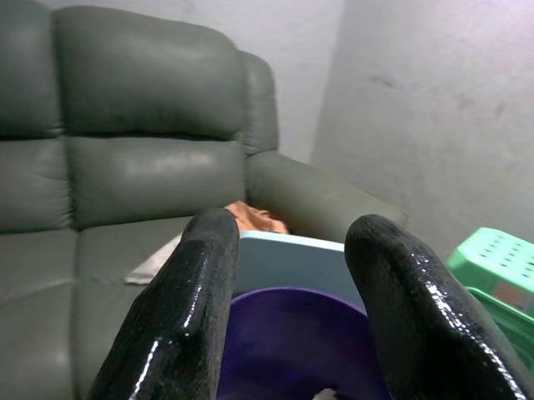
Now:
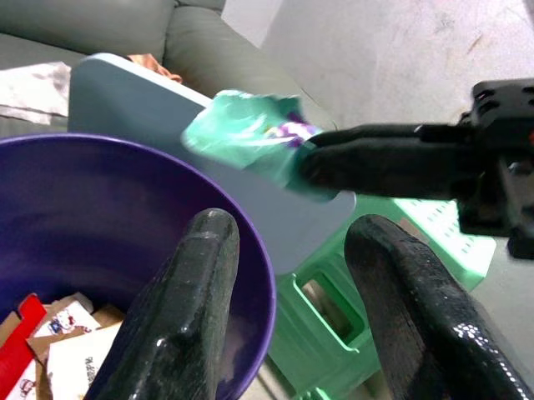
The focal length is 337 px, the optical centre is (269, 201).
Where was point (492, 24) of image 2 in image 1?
[508, 92]
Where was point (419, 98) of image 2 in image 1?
[468, 165]
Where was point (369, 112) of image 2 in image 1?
[427, 187]
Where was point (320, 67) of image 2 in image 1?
[369, 160]
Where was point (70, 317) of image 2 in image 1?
out of view
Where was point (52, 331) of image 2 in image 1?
out of view
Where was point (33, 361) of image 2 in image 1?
out of view
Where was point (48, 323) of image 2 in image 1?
out of view
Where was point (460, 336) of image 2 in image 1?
on the gripper
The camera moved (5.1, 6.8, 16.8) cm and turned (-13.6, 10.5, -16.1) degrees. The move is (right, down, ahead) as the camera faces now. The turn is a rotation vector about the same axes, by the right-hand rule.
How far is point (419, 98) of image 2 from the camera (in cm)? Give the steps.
Match in image 1: (468, 165)
Lens distortion: small
With the camera's turn undone = (468, 165) rotated by (13.6, -10.5, 16.1) degrees = (410, 135)
Shift in y = 135 − 98 = 37 px
Pixels from centre = 135 − 201 = -66 px
Depth = (focal length × move down − pixels from centre × move ahead) ÷ shift = (337 × 6.8 − (-66) × 16.8) ÷ 37 = (2291.6 − (-1108.8)) ÷ 37 = 3400.4 ÷ 37 = 91.9 cm
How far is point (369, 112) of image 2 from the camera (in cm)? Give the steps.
Match in image 1: (427, 187)
Lens distortion: small
With the camera's turn undone = (427, 187) rotated by (13.6, -10.5, 16.1) degrees = (369, 144)
Shift in y = 144 − 112 = 32 px
Pixels from centre = 144 − 201 = -57 px
Depth = (focal length × move down − pixels from centre × move ahead) ÷ shift = (337 × 6.8 − (-57) × 16.8) ÷ 32 = (2291.6 − (-957.6)) ÷ 32 = 3249.2 ÷ 32 = 101.5 cm
